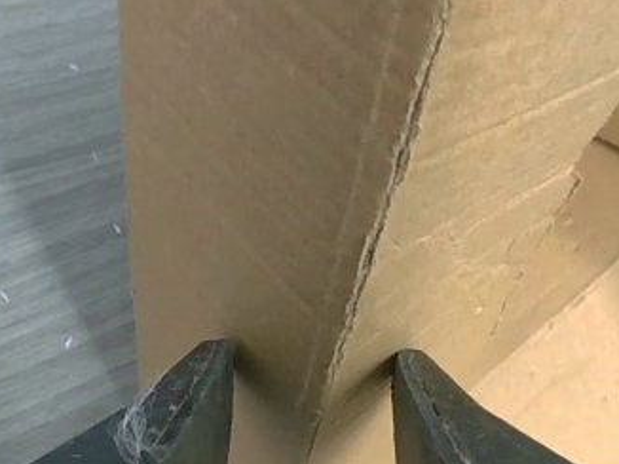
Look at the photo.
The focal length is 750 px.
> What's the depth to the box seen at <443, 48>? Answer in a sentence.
The photo places the box seen at <443, 48> at a depth of 8.4 centimetres.
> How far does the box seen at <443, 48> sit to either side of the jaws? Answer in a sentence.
For the fingers to line up with the box seen at <443, 48>, the hand should shift 1.7 centimetres to the right.
